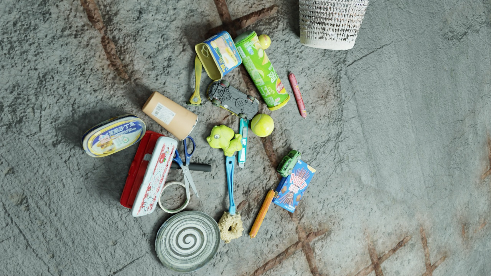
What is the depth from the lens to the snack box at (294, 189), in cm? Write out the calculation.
Edges: (305, 163), (281, 206)
True size parallel to the image plane ~ 15.7 cm
Size in pixels = sqrt((305 - 281)**2 + (206 - 163)**2) = 49 px
Focal length ~ 350 px
Distance = focal length * true size / size in pixels = 350 * 15.7 / 49 = 112.1 cm
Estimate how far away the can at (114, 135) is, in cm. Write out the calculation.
Edges: (82, 148), (144, 123)
True size parallel to the image plane ~ 15.8 cm
Size in pixels = sqrt((144 - 82)**2 + (148 - 123)**2) = 67 px
Distance = focal length * true size / size in pixels = 350 * 15.8 / 67 = 82.5 cm
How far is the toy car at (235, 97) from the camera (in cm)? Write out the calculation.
Edges: (207, 86), (257, 111)
True size parallel to the image plane ~ 15.1 cm
Size in pixels = sqrt((257 - 207)**2 + (111 - 86)**2) = 56 px
Distance = focal length * true size / size in pixels = 350 * 15.1 / 56 = 94.4 cm
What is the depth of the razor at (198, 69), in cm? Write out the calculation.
Edges: (196, 55), (195, 105)
True size parallel to the image plane ~ 13.1 cm
Size in pixels = sqrt((196 - 195)**2 + (105 - 55)**2) = 50 px
Distance = focal length * true size / size in pixels = 350 * 13.1 / 50 = 91.7 cm
